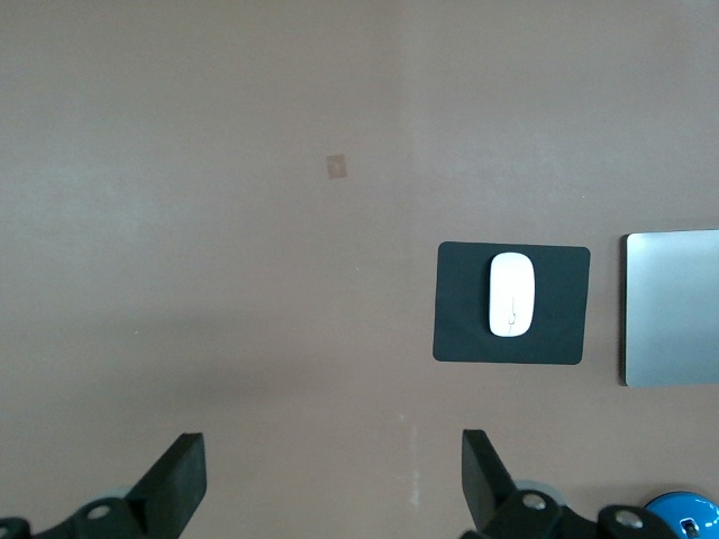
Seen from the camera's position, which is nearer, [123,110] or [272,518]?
[123,110]

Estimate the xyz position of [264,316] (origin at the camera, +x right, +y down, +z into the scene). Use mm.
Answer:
(-132, 56, 585)

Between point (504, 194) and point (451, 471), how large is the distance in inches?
15.34

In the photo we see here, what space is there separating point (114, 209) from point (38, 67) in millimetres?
198

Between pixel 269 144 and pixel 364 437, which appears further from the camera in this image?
pixel 364 437

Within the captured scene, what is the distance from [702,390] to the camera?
60.8 centimetres

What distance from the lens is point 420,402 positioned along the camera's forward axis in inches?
23.62

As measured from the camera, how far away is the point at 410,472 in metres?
0.61

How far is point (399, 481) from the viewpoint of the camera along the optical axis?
1.999 feet

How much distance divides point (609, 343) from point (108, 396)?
2.273ft

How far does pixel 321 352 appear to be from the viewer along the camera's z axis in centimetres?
59.1

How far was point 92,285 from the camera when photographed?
0.58 meters

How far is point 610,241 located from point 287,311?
44.8cm

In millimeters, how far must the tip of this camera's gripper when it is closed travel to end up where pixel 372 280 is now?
424

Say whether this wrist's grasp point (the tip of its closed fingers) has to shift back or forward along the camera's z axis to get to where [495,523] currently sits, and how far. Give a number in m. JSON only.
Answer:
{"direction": "back", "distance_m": 0.067}

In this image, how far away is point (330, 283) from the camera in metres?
0.58

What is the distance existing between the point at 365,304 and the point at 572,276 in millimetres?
284

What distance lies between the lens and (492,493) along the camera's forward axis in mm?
114

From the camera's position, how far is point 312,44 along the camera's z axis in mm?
555

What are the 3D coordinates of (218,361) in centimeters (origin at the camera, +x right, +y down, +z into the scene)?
(-19.6, 11.7, 58.8)

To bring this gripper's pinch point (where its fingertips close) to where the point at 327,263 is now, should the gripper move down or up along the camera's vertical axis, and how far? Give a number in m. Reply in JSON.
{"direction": "up", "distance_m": 0.077}

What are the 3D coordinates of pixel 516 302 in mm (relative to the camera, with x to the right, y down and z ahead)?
(205, 38, 581)

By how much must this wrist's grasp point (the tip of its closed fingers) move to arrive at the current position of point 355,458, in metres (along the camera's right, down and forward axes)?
(0.000, 0.195, 0.441)

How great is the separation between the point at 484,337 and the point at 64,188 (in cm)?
59.2

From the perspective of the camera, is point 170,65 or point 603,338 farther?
point 603,338
